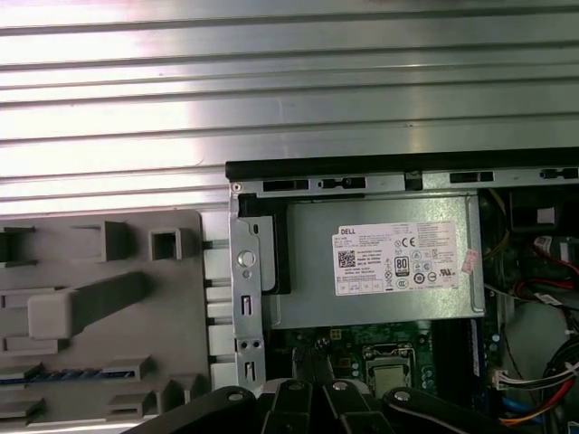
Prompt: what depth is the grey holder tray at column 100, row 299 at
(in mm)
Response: It's about 279 mm away.

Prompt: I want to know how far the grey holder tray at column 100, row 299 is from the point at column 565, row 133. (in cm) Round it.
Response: Close to 49 cm.

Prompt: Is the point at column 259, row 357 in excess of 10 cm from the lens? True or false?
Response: True.

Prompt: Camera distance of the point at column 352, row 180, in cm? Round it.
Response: Estimated at 21 cm.

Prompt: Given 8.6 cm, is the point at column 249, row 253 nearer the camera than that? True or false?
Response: False.

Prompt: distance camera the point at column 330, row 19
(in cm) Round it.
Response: Maybe 39 cm.

